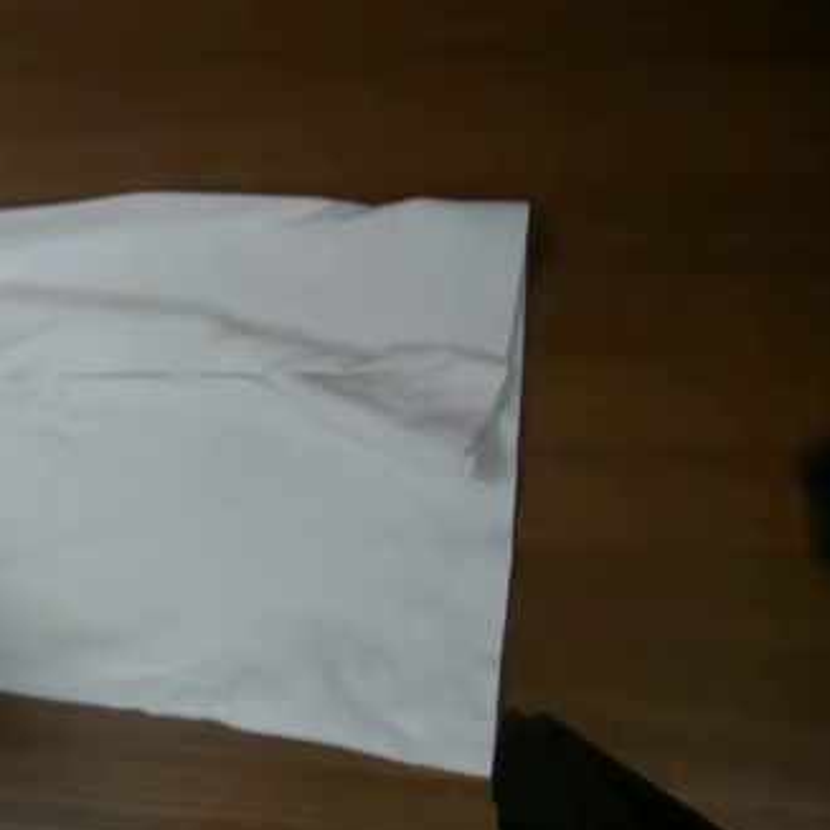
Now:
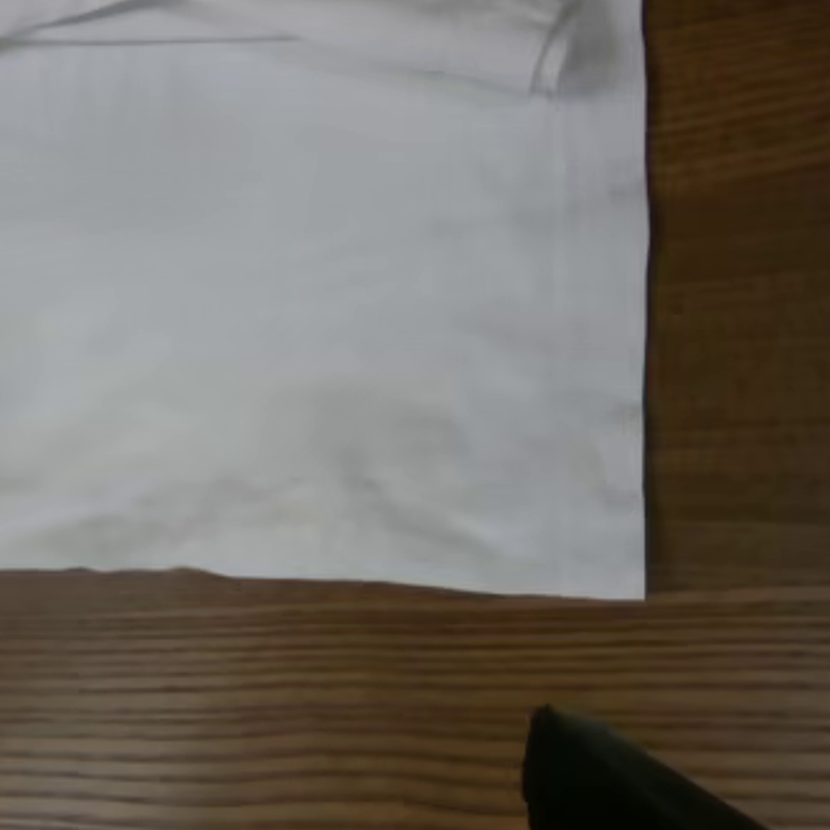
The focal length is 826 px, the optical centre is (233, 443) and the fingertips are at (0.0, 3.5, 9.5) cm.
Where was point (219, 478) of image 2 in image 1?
[235, 664]
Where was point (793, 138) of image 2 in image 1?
[593, 524]
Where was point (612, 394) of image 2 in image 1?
[483, 651]
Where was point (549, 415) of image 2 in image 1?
[446, 657]
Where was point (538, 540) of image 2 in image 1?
[432, 731]
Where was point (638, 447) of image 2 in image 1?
[495, 683]
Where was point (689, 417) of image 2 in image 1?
[522, 672]
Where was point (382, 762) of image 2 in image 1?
out of view
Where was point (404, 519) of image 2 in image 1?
[353, 707]
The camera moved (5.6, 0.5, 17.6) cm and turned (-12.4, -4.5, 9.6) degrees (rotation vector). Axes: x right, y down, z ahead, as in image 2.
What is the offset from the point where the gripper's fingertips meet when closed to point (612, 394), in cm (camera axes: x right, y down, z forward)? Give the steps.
Same point in image 1: (483, 651)
Lens distortion: small
Without the rotation = (483, 651) rotated by (12.4, 4.5, -9.6) degrees = (565, 422)
Disparity in x = 565 - 612 = -47 px
Pixels from centre = 565 - 233 = 332 px
Depth = (focal length * move right - pixels from centre * move ahead) / disparity = (826 * 5.6 - 332 * 17.6) / (-47) = (4625.6 - 5843.2) / (-47) = -1217.6 / (-47) = 25.9 cm
Right of the camera = (x - centre x) * depth / focal length = (612 - 233) * 25.9 / 826 = 11.9 cm
Down from the camera = (y - centre y) * depth / focal length = (394 - 443) * 25.9 / 826 = -1.5 cm
Offset = (right, down, depth) - fingertips = (11.9, -1.5, 25.9) - (0.0, 3.5, 9.5) = (11.9, -5.0, 16.4) cm
Between the fingers? no
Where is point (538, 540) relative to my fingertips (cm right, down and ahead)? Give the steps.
Same point in image 1: (432, 731)
Lens distortion: small, but the shift is too small to rely on once the turn is undone
Estimated depth ~ 25.8 cm
Right of the camera = (x - centre x) * depth / focal length = (538 - 233) * 25.8 / 826 = 9.5 cm
Down from the camera = (y - centre y) * depth / focal length = (540 - 443) * 25.8 / 826 = 3.0 cm
Offset = (right, down, depth) - fingertips = (9.5, 3.0, 25.8) - (0.0, 3.5, 9.5) = (9.5, -0.5, 16.3) cm
Between the fingers? no
